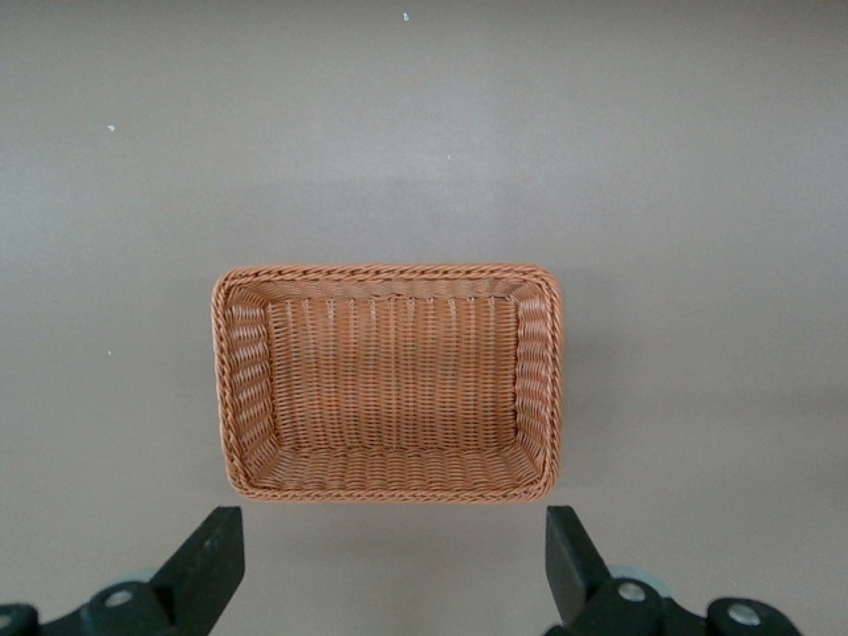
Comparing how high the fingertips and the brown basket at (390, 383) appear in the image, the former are lower.
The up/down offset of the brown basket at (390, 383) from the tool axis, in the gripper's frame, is 3.9 cm down.
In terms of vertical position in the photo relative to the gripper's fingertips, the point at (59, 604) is further down.
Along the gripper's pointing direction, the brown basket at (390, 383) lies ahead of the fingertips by 39.9 cm.
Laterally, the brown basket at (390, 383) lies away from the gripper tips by 3.2 cm left.
